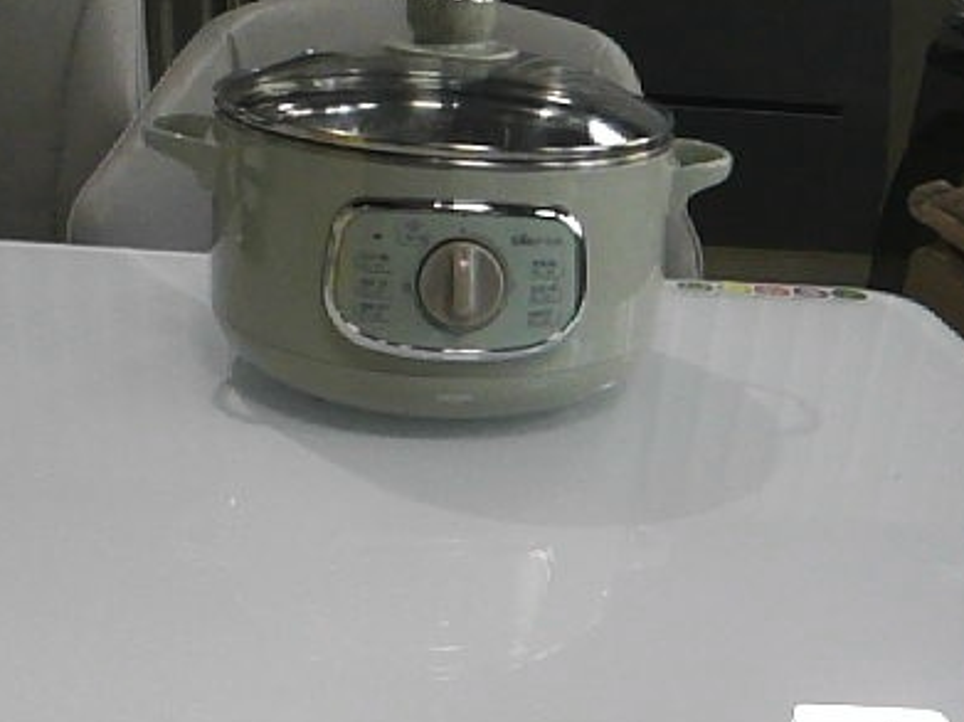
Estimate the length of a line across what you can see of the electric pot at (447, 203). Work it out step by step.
Actual size ≈ 25.7 cm
Edge pixels: (225, 80), (634, 355)
Apparent size = sqrt((634 - 225)^2 + (355 - 80)^2) = 493 px
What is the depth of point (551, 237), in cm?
55.5
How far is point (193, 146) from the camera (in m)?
0.605
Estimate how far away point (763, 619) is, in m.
0.476
